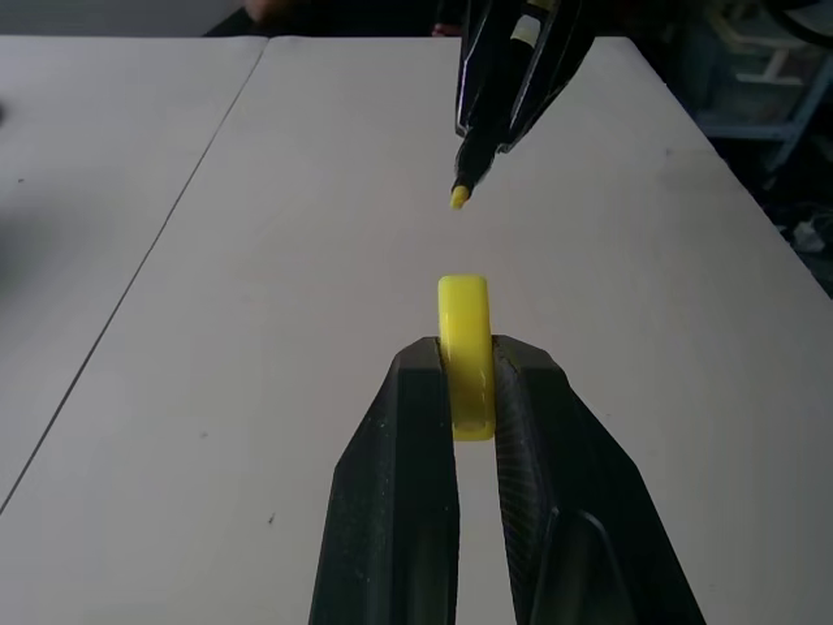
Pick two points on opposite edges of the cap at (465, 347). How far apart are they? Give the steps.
Physical size ≈ 3.2 cm
Edge pixels: (460, 275), (472, 440)
Size in the image = √((472 − 460)² + (440 − 275)²) = 165 px
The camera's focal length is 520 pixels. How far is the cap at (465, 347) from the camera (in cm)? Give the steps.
Depth = focal length × physical size ÷ size in the image = 520 × 3.2 ÷ 165 = 10.1 cm
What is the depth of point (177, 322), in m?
0.264
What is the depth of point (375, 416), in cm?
7.5
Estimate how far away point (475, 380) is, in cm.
9.1
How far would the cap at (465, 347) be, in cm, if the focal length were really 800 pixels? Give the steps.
Depth = focal length × physical size ÷ size in the image = 800 × 3.2 ÷ 165 = 15.5 cm
